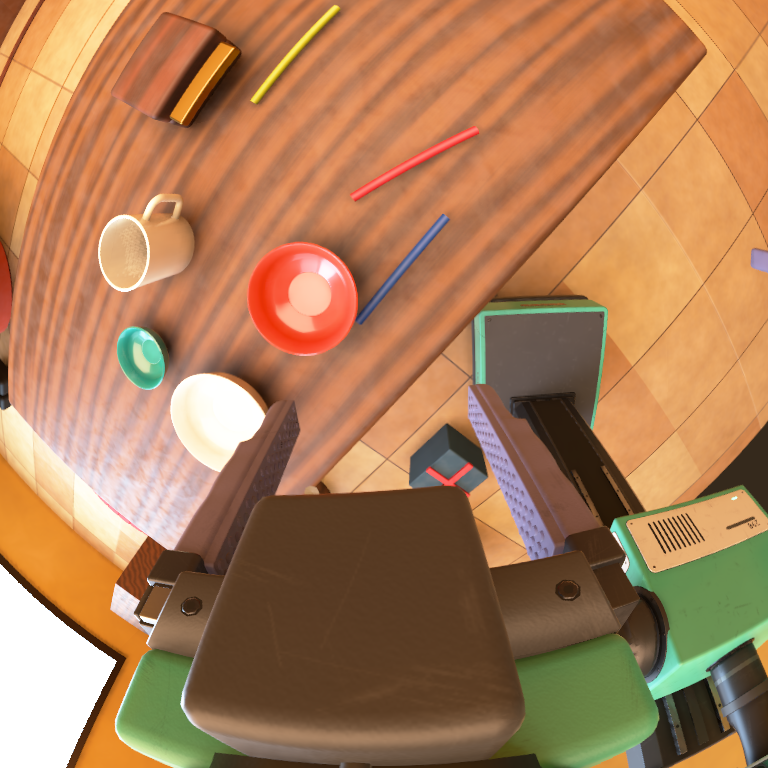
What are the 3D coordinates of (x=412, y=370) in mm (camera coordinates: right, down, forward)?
(40, -19, 506)

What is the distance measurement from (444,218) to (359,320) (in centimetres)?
17.2

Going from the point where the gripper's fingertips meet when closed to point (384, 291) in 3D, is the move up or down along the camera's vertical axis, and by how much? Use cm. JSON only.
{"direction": "up", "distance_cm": 13.0}

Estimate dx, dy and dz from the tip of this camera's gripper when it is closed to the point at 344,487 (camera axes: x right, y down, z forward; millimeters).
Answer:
(-173, 445, 1375)

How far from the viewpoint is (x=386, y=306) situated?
0.47m

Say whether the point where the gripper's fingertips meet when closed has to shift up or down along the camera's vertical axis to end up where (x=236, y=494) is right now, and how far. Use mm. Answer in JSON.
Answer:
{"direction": "down", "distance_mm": 22}

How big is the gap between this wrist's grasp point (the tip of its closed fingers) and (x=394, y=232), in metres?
0.33

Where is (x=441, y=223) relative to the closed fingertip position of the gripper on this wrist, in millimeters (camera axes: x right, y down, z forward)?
(71, -208, 240)

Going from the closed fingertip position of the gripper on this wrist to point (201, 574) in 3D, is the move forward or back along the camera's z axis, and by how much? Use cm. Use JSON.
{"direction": "back", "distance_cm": 10.9}

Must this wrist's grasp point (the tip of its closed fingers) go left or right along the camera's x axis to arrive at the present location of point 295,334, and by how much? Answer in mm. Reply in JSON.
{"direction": "left", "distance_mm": 119}

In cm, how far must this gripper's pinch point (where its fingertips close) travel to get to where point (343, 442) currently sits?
41.3

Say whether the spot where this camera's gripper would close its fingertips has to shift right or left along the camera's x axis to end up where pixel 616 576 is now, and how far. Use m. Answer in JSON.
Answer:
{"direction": "right", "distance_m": 0.051}

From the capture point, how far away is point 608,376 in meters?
1.22

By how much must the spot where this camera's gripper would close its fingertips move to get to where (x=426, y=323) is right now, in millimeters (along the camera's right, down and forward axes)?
(58, -92, 307)

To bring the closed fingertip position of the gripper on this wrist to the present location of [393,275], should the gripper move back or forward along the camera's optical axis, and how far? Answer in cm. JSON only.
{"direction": "forward", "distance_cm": 27.4}

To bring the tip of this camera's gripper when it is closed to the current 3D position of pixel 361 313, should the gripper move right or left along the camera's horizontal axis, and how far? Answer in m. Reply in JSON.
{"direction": "left", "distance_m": 0.029}

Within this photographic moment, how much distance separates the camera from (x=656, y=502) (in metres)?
1.47

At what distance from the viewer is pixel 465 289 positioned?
0.45m
